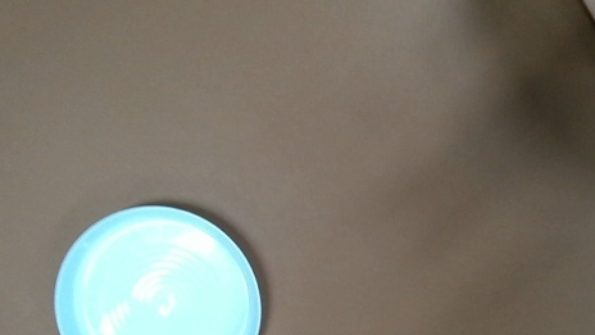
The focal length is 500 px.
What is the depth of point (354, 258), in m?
0.466
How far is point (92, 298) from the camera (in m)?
0.454
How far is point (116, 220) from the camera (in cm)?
43.8
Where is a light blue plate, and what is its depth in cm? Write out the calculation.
Pixel: (158, 293)
Edges: (55, 306), (260, 306)
Size in pixels = 260 − 55 = 205 px
True size ≈ 18.4 cm
Distance = focal length × true size / size in pixels = 500 × 18.4 / 205 = 44.9 cm
